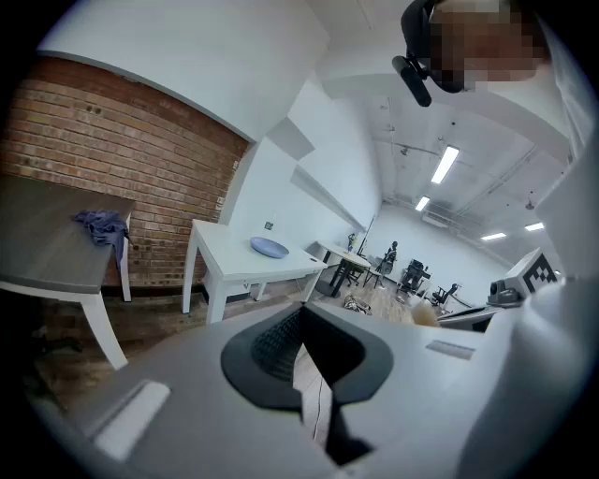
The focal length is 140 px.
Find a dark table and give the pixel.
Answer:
(47, 262)

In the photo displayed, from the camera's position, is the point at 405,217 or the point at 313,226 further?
the point at 405,217

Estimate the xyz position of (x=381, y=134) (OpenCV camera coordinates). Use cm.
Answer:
(149.6, -190.5, 207.6)

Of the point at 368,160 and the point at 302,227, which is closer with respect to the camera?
the point at 302,227

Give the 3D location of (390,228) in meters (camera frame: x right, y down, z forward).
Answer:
(3.427, -0.289, 4.859)

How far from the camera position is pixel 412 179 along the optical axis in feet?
10.302

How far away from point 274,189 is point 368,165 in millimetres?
2488

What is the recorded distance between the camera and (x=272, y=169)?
1048 millimetres

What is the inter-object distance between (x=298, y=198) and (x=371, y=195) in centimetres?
274.5

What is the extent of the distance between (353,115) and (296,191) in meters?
1.428

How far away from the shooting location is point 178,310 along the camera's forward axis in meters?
0.834

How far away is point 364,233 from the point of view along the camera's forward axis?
4.615 m

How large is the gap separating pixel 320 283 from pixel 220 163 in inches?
90.82

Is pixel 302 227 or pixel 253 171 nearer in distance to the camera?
pixel 253 171

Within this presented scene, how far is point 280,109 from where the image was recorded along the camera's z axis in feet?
2.648

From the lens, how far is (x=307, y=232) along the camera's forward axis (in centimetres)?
216.1

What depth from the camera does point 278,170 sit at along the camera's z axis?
1.093 m

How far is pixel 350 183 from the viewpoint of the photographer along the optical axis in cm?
231.2
